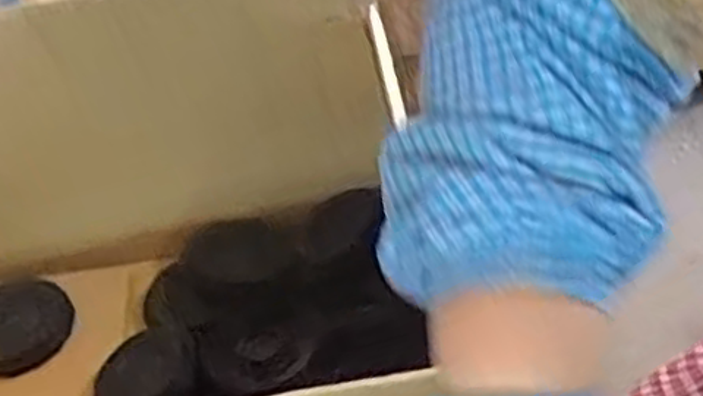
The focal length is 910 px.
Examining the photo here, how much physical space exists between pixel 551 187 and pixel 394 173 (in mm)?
65

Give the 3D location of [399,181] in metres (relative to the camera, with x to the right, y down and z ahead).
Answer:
(0.019, -0.006, 0.349)

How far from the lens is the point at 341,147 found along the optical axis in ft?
4.11

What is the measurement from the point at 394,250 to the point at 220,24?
2.418 feet

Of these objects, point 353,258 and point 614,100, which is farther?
point 353,258

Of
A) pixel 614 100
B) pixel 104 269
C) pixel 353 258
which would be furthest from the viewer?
pixel 104 269

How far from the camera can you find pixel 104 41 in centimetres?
104.2

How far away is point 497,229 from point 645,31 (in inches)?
3.49

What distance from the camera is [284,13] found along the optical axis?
104.5cm

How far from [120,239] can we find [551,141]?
1036 mm

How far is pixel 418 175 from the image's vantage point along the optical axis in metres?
0.34

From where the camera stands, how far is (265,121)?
119.9 centimetres

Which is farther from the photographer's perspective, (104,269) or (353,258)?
(104,269)

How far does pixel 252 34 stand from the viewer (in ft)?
3.50

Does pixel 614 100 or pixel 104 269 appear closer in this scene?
pixel 614 100

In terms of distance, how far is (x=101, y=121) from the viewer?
1.15 m

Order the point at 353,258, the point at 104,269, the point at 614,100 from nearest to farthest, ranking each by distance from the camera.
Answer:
1. the point at 614,100
2. the point at 353,258
3. the point at 104,269

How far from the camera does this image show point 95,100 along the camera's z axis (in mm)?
1122

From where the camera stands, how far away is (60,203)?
123.2cm

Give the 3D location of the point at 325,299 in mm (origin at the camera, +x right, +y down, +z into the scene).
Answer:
(-25, 108, 983)

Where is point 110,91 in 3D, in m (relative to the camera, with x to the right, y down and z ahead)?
(-0.265, -0.118, 1.112)

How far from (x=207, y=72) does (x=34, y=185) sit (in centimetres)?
26.5

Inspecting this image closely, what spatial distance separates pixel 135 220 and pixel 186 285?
20.4 cm
